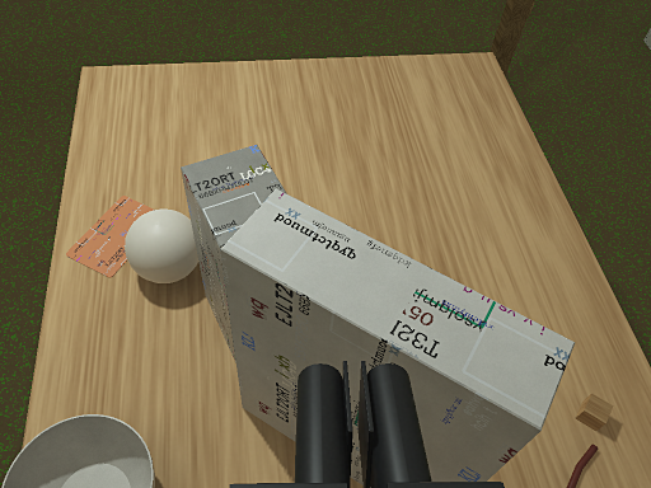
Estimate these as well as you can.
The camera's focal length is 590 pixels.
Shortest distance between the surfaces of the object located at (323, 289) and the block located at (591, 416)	0.112 m
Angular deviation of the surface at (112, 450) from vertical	47°
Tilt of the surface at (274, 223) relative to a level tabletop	0°
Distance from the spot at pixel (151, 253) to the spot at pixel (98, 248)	0.097 m
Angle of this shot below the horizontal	54°
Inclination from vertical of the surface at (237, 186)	90°
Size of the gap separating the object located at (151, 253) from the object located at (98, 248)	0.017 m
